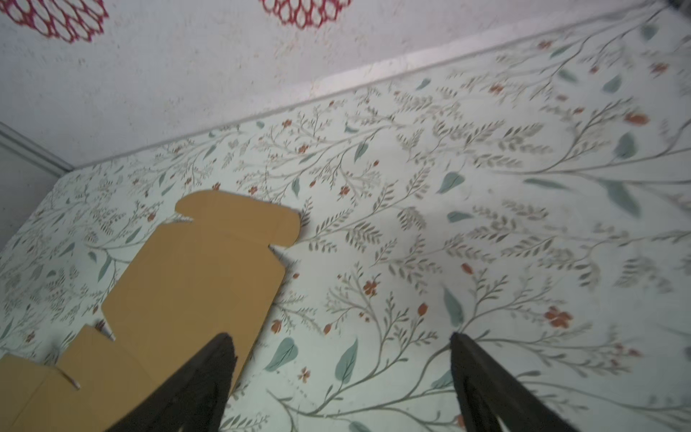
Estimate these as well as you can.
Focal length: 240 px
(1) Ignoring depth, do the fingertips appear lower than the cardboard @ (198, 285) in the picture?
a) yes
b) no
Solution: a
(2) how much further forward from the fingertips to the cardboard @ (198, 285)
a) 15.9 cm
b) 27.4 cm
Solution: a
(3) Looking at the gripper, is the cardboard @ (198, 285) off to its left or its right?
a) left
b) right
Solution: a
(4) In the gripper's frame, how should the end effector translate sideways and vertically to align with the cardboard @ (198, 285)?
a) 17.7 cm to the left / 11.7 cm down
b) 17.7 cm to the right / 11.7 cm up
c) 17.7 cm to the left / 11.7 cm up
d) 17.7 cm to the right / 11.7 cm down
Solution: a
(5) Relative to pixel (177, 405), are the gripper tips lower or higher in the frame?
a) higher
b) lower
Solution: a
